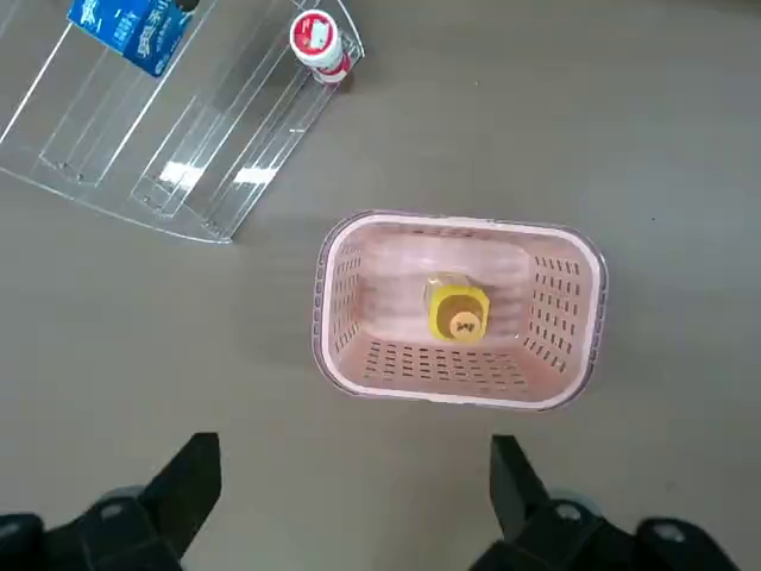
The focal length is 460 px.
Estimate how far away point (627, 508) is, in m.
0.69
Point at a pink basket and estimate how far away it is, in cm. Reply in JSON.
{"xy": [452, 378], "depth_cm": 55.2}
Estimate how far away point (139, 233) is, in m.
0.66
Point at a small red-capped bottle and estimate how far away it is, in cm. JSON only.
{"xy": [319, 41], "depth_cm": 50.1}
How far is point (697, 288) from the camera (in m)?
0.64
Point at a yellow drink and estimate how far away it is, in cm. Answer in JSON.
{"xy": [458, 314], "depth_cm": 43.3}
